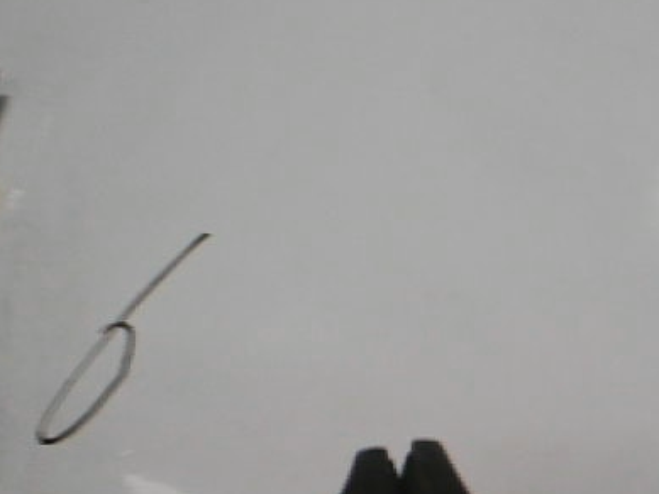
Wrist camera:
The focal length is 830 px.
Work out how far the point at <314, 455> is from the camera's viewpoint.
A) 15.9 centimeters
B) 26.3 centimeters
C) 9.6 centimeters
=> B
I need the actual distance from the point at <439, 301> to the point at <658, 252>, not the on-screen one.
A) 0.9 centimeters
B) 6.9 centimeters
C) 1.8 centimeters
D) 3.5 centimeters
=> B
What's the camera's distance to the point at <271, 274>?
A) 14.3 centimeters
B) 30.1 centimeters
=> B
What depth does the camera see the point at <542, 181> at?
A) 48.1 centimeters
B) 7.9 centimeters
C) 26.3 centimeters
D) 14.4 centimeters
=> C
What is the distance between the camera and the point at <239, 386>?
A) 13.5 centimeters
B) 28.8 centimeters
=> B
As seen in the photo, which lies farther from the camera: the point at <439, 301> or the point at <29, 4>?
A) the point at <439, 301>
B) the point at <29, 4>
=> B
